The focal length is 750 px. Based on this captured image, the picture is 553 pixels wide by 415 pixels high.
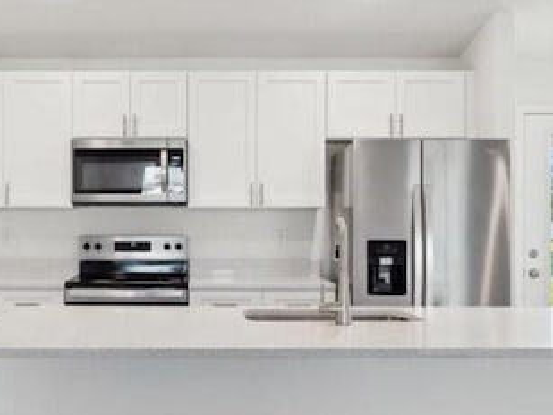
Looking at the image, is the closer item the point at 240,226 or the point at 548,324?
the point at 548,324

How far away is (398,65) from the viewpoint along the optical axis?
519cm

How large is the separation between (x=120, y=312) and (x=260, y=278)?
7.20ft

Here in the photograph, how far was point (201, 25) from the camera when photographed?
466cm

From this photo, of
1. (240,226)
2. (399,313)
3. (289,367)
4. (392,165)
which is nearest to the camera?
(289,367)

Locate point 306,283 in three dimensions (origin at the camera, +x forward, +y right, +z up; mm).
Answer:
(4515, 173, -455)

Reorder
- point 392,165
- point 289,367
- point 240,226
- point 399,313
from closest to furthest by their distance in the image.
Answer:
point 289,367 → point 399,313 → point 392,165 → point 240,226

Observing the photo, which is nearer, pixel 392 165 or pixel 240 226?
pixel 392 165

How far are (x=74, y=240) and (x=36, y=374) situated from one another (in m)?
2.64

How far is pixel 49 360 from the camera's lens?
7.89 ft

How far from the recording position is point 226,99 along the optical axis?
4.76 m

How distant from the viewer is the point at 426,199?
428cm

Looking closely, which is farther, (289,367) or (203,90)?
(203,90)

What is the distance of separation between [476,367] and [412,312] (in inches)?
19.6

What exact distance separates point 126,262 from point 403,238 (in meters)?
1.80

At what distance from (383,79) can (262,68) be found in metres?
0.83

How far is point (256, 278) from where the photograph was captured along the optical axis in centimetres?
495

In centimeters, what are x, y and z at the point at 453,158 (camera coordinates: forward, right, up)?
(432, 97, 27)

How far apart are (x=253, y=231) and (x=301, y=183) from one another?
0.52 metres

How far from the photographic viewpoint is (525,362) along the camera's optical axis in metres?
2.55

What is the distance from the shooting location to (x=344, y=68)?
16.9 feet

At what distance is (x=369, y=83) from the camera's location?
4.85 metres

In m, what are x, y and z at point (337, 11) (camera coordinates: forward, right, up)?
(4.56, 0.35, 1.16)
